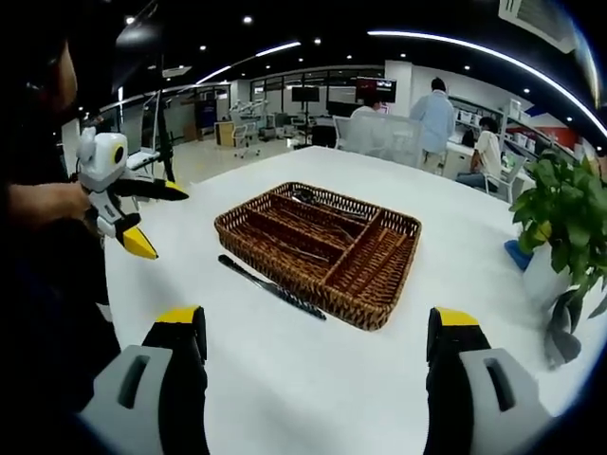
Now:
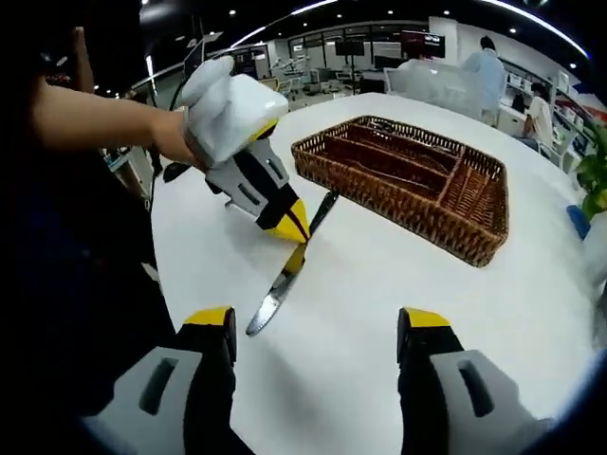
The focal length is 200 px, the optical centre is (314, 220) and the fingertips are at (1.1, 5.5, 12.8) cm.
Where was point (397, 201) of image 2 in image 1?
[291, 278]
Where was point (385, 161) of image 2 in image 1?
[294, 235]
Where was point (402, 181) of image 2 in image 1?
[303, 255]
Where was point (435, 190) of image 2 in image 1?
[332, 262]
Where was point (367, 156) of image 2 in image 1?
[280, 229]
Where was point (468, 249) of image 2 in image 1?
[355, 318]
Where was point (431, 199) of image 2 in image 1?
[318, 276]
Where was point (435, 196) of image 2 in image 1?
[325, 272]
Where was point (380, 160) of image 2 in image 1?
[290, 234]
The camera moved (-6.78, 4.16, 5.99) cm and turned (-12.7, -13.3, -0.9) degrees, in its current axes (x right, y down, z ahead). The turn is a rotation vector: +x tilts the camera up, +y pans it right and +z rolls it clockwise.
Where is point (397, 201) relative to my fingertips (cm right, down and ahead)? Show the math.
Match in image 1: (291, 278)
Lens distortion: too large to triangulate
Depth ≈ 22.3 cm
Right of the camera ≈ 9.9 cm
Down from the camera ≈ -2.3 cm
From the fingertips = (right, down, depth) − fingertips = (9.9, -2.3, 22.3) − (1.1, 5.5, 12.8) = (8.8, -7.8, 9.5) cm
If I closed now, would that point be between the fingertips? no
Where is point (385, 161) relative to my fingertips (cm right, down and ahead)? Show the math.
Match in image 1: (294, 235)
Lens distortion: too large to triangulate
Depth ≈ 29.6 cm
Right of the camera ≈ 11.3 cm
Down from the camera ≈ -9.4 cm
From the fingertips = (right, down, depth) − fingertips = (11.3, -9.4, 29.6) − (1.1, 5.5, 12.8) = (10.2, -14.9, 16.8) cm
If I closed now, would that point be between the fingertips? no
